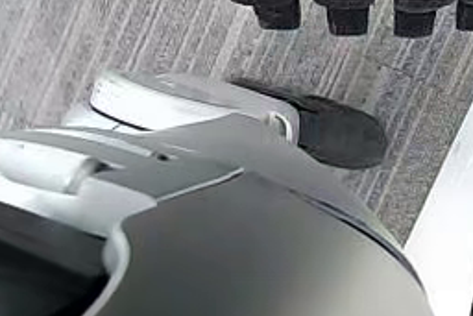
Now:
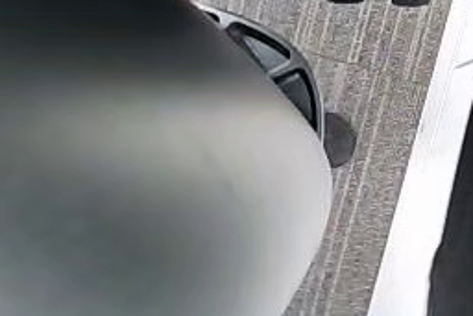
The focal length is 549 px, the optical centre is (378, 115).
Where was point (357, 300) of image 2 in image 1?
hidden
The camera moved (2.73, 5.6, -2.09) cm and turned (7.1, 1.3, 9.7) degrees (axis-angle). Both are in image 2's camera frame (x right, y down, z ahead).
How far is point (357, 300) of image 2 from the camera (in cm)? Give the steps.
Match in image 1: hidden, so can't triangulate
Depth: about 65.7 cm
